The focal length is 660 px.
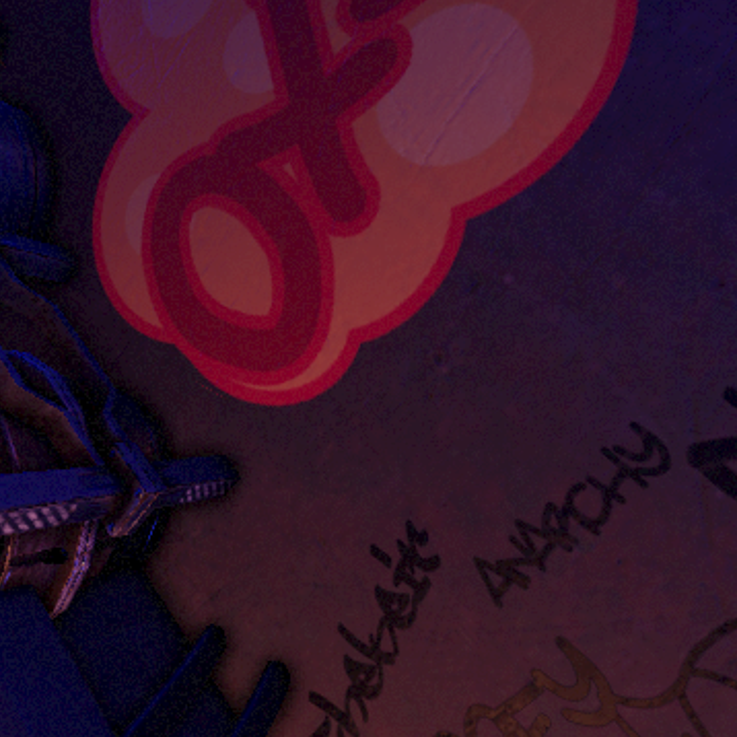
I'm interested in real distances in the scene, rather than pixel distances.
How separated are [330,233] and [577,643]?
101 inches

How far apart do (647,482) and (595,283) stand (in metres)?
0.97

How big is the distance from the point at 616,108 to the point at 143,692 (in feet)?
13.2

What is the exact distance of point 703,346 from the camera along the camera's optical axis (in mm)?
3130

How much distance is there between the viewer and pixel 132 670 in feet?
12.3

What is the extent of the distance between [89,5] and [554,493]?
487 centimetres

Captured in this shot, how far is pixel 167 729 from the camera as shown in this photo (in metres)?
3.33

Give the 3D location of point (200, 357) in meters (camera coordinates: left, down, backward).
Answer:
(1.14, -0.07, -4.32)

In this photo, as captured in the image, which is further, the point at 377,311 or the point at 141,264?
the point at 141,264

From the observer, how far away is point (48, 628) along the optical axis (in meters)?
3.26

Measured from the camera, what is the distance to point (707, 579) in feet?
10.0

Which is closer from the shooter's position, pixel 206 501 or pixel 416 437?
pixel 416 437

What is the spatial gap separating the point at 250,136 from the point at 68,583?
2937mm

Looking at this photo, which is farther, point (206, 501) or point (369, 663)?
point (206, 501)

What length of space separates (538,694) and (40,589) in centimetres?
268

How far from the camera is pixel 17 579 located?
3288 millimetres

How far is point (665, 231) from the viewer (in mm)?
3222

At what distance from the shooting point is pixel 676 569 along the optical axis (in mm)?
3112

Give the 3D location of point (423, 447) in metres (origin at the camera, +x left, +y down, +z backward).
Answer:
(-0.28, 0.44, -3.64)

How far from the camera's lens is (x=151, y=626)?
13.4ft

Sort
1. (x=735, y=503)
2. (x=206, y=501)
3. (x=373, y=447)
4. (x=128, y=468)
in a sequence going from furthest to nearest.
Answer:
(x=206, y=501) → (x=373, y=447) → (x=128, y=468) → (x=735, y=503)

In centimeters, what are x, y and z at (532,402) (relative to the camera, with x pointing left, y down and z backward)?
(-80, 18, -342)

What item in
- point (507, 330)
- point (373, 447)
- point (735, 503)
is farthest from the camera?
point (373, 447)
